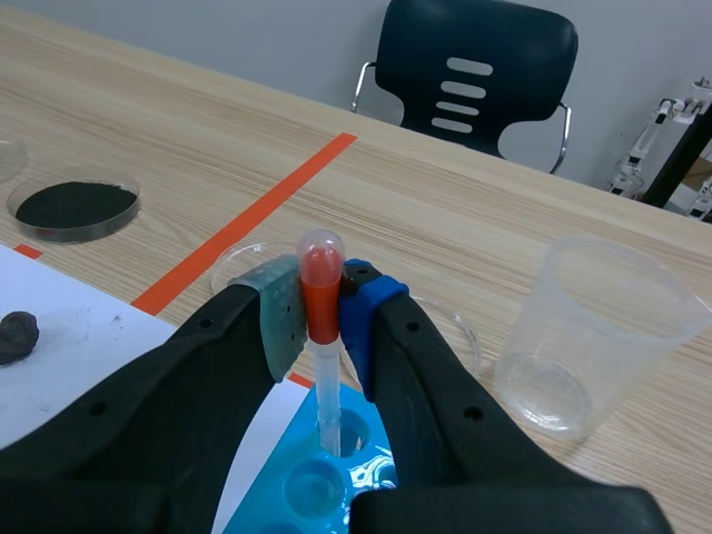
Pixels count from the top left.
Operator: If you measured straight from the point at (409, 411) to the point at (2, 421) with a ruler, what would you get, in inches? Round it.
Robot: 9 inches
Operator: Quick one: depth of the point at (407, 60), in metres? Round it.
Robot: 1.03 metres
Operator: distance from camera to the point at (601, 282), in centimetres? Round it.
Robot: 25 centimetres
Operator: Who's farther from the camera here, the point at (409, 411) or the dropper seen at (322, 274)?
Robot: the dropper seen at (322, 274)
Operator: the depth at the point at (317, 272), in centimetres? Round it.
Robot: 10 centimetres
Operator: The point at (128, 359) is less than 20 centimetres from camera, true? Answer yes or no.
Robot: no
